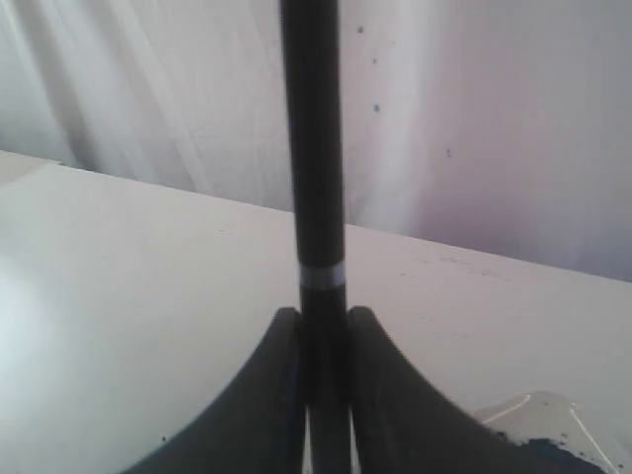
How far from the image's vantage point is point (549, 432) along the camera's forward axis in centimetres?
39.1

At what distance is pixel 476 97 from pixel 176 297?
46.6 cm

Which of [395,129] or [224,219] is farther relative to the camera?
[224,219]

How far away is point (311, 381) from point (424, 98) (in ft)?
1.867

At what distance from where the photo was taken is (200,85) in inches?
34.63

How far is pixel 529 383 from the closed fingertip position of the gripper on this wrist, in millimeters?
404

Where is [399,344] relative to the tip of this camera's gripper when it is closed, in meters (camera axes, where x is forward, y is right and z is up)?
(0.404, 0.089, -0.104)

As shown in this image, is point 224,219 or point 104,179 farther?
point 104,179

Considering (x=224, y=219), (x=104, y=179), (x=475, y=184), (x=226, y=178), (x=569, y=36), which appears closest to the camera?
(x=569, y=36)

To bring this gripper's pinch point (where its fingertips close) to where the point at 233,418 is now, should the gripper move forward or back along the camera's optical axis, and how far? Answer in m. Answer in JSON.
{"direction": "back", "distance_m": 0.046}

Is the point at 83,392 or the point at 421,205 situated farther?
the point at 421,205

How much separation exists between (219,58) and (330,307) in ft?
2.576

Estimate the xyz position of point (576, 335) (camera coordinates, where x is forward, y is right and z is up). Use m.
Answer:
(0.488, 0.259, -0.119)

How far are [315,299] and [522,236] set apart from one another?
62.0 centimetres

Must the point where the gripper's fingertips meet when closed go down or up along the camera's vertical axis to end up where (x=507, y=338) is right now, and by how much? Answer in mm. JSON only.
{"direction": "down", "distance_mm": 92}

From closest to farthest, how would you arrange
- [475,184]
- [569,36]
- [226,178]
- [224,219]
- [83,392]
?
[569,36] → [83,392] → [475,184] → [224,219] → [226,178]

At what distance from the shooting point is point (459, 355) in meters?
0.495

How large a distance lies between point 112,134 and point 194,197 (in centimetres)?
38.0

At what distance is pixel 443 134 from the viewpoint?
63.4cm

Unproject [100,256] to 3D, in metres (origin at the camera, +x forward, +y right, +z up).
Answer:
(0.811, -0.356, -0.067)

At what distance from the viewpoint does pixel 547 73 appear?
52.6cm

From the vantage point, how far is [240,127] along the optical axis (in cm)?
87.9

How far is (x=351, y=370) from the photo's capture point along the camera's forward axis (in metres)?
0.103

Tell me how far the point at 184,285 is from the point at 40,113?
0.925 metres

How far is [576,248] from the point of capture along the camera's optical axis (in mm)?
616

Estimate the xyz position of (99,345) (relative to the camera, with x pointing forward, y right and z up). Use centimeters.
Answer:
(61.7, -27.2, -16.3)

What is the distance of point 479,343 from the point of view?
0.503 metres
